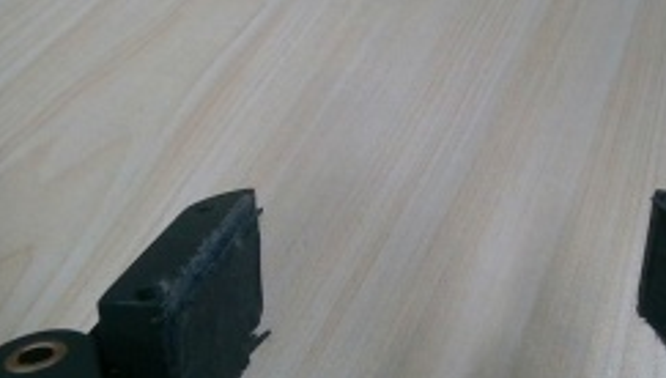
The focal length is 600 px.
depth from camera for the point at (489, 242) 15.5 centimeters.
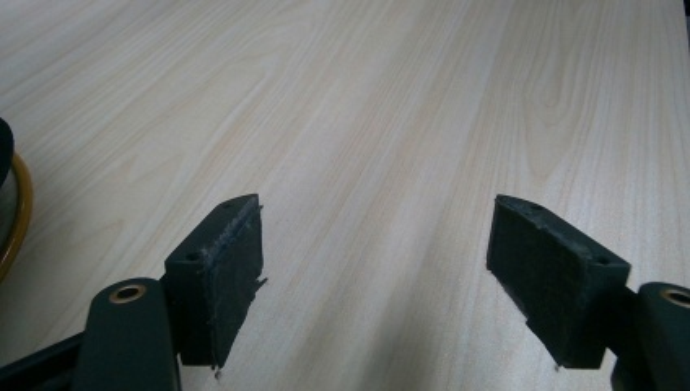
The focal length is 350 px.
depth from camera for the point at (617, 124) 18.3 centimeters.
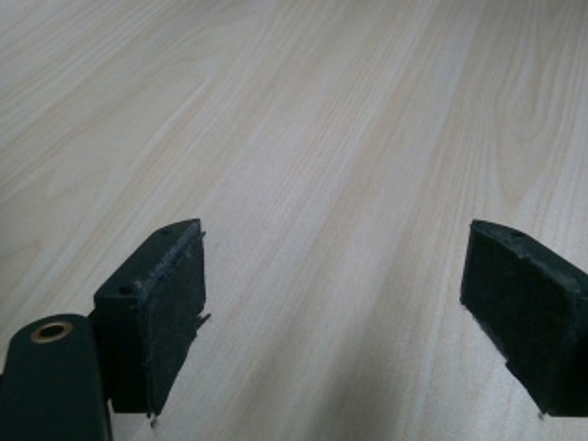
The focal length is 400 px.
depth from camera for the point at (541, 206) 16.4 centimeters.
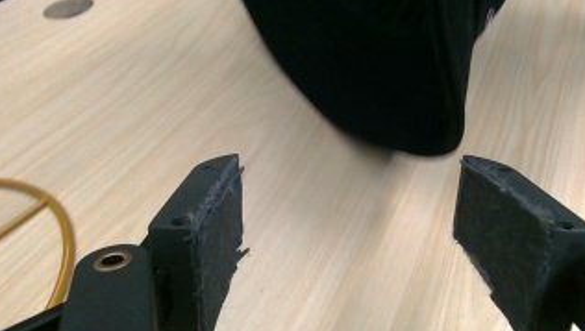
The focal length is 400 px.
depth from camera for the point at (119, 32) 38.5 centimeters.
